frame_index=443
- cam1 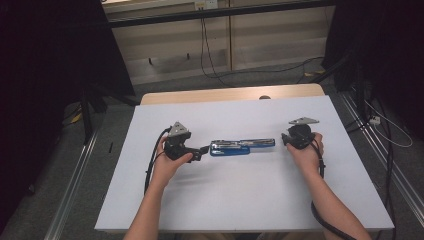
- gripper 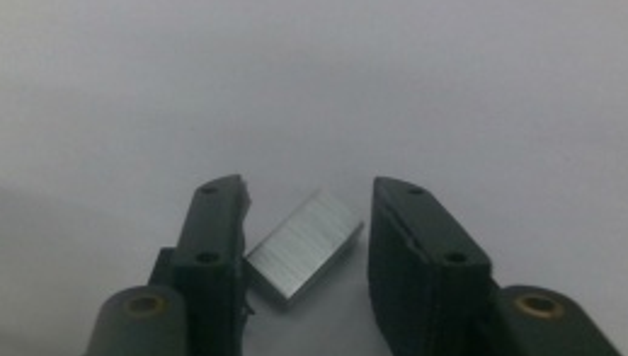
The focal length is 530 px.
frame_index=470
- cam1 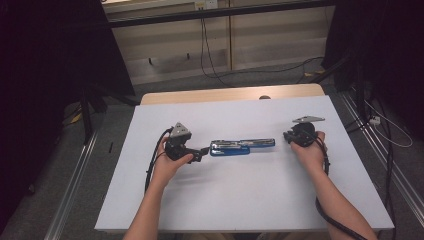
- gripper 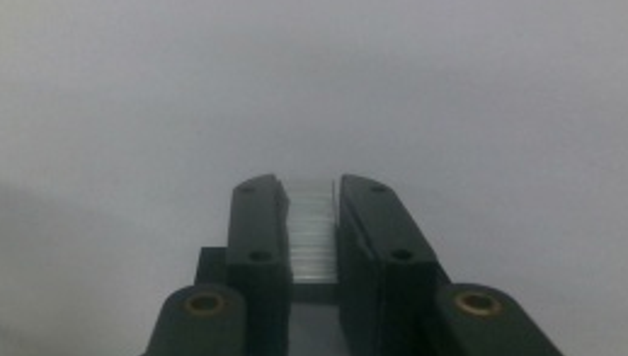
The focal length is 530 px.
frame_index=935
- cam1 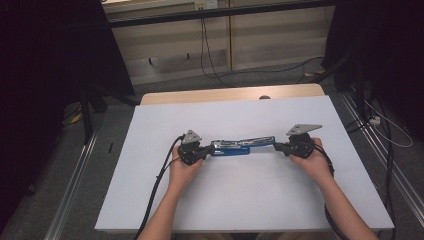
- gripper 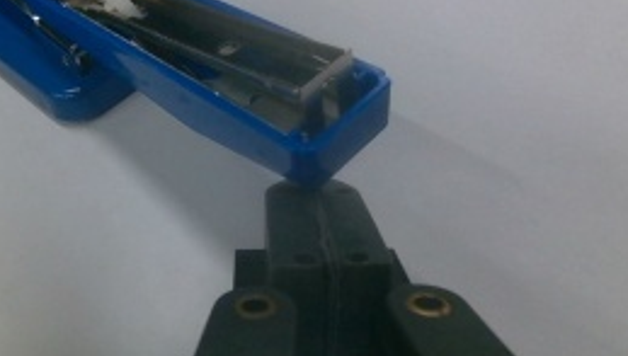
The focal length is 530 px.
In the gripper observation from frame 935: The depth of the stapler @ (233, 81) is nine centimetres.
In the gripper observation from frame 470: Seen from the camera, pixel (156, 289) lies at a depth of eleven centimetres.
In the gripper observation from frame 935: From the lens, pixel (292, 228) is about nine centimetres away.
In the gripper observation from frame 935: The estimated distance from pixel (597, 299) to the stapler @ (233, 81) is ten centimetres.
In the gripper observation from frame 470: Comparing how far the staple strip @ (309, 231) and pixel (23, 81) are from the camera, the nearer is the staple strip @ (309, 231).
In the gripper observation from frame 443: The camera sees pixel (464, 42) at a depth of fifteen centimetres.
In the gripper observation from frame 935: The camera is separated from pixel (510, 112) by sixteen centimetres.
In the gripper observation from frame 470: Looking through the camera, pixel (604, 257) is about twelve centimetres away.
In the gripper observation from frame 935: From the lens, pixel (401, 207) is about fourteen centimetres away.
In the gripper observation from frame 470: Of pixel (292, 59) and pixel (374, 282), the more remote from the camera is pixel (292, 59).
